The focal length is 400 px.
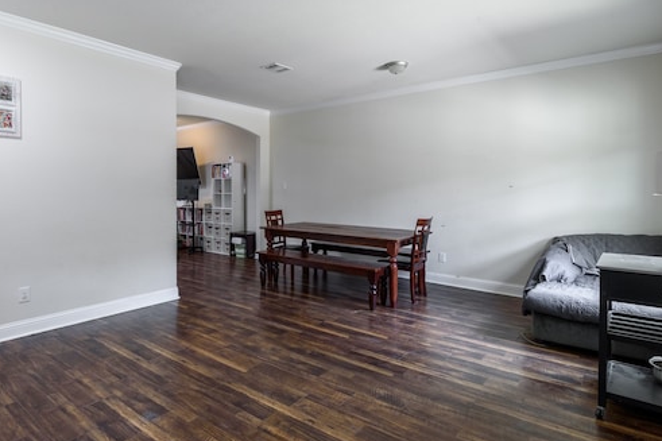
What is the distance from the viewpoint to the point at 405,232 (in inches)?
190

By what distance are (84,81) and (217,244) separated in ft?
14.9

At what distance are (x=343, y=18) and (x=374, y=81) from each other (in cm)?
197

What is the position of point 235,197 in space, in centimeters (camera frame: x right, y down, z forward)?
(-183, -45, 743)

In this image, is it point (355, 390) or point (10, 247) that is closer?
point (355, 390)

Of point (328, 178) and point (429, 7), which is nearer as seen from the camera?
point (429, 7)

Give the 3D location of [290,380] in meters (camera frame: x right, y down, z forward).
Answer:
(-0.26, 1.01, 2.57)

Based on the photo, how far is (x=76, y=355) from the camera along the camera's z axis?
2882mm

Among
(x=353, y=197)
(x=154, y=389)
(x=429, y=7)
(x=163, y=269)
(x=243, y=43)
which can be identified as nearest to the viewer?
(x=154, y=389)

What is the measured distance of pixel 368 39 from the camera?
11.7ft

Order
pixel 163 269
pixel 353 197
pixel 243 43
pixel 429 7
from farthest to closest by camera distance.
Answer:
1. pixel 353 197
2. pixel 163 269
3. pixel 243 43
4. pixel 429 7

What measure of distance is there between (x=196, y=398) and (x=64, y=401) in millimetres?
750

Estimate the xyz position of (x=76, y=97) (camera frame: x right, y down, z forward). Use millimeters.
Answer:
(-2320, -1118, 3437)

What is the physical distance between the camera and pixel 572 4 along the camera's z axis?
2.94 m

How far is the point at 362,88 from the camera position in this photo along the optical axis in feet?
17.5

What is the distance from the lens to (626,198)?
4068 mm

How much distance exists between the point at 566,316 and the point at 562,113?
92.3 inches

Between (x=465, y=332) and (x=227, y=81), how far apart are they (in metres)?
3.87

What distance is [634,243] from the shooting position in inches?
152

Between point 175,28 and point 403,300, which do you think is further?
point 403,300

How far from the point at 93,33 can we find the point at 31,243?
6.20 feet

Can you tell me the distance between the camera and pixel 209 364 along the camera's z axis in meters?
2.77

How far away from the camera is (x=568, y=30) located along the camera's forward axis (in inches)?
135
